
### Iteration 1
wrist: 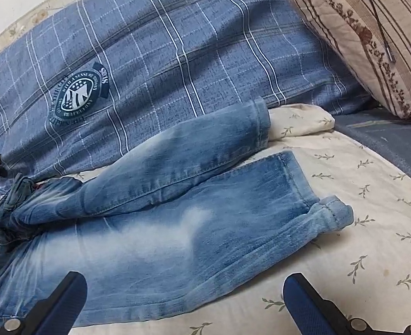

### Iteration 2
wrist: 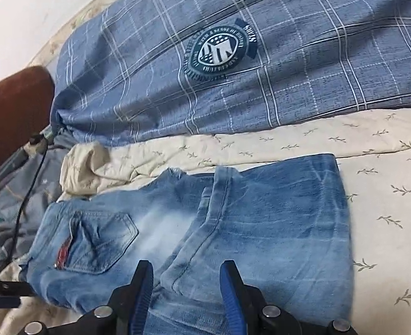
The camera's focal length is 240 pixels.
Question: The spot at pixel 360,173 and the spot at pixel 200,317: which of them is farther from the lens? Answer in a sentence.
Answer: Between the spot at pixel 360,173 and the spot at pixel 200,317, the greater distance from the camera belongs to the spot at pixel 360,173.

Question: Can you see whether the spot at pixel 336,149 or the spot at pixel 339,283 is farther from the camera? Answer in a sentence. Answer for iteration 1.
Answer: Between the spot at pixel 336,149 and the spot at pixel 339,283, the greater distance from the camera belongs to the spot at pixel 336,149.

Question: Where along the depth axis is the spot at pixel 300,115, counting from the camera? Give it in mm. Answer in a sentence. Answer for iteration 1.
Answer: Along the camera's viewing axis, the spot at pixel 300,115 is 362 mm out.

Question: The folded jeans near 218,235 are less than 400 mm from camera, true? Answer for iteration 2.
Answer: Yes.

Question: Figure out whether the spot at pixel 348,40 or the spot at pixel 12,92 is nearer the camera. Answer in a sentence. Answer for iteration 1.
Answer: In the comparison between the spot at pixel 12,92 and the spot at pixel 348,40, the closer to the camera is the spot at pixel 348,40.

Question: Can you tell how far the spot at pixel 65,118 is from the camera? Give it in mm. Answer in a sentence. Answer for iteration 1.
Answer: Judging by eye, the spot at pixel 65,118 is 427 mm from the camera.

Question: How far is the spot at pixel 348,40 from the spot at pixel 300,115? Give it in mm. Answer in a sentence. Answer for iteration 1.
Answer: The spot at pixel 300,115 lies at a distance from the spot at pixel 348,40 of about 169 mm.

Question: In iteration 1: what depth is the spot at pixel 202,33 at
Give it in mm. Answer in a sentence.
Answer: Looking through the camera, the spot at pixel 202,33 is about 429 mm away.

